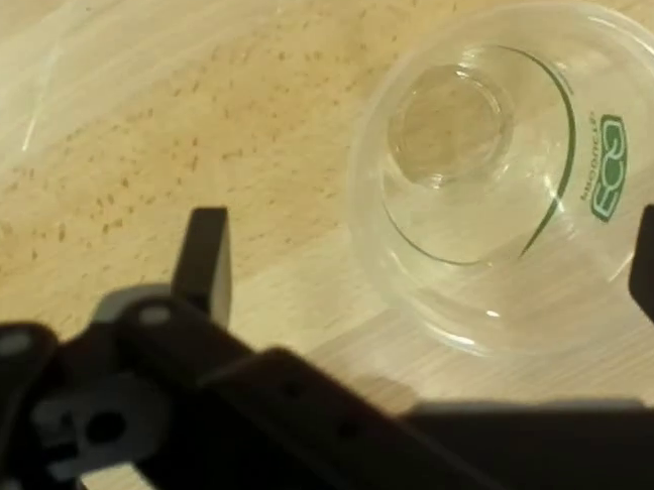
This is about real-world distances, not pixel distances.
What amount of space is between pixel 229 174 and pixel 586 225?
14.8 cm

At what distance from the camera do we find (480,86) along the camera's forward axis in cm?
28.7

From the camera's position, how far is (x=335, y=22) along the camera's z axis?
0.911 ft

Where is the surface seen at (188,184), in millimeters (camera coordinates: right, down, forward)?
(-56, -25, 294)

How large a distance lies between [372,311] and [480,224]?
0.06 metres

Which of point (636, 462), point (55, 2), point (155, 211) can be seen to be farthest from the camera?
point (155, 211)

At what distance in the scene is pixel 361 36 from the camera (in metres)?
0.28

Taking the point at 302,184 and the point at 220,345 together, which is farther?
the point at 302,184

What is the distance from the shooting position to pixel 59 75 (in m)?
0.28

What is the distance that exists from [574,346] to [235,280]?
0.486 feet

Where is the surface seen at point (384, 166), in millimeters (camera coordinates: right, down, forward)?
(23, -32, 295)

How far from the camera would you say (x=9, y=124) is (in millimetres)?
285

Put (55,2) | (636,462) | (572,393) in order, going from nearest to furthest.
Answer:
(636,462) → (55,2) → (572,393)

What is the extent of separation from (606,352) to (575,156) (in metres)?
0.09

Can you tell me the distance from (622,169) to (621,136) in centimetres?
1.4

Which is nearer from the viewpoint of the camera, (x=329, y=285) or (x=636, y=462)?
(x=636, y=462)

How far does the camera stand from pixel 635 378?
1.076 ft

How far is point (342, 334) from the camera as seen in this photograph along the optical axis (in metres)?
0.32

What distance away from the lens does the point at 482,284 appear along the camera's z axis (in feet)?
1.02

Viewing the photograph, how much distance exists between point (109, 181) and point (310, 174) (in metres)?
0.08

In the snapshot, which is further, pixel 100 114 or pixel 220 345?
pixel 100 114

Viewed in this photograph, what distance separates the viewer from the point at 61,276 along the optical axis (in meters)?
0.30

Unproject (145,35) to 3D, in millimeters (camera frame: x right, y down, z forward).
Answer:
(-69, -80, 277)
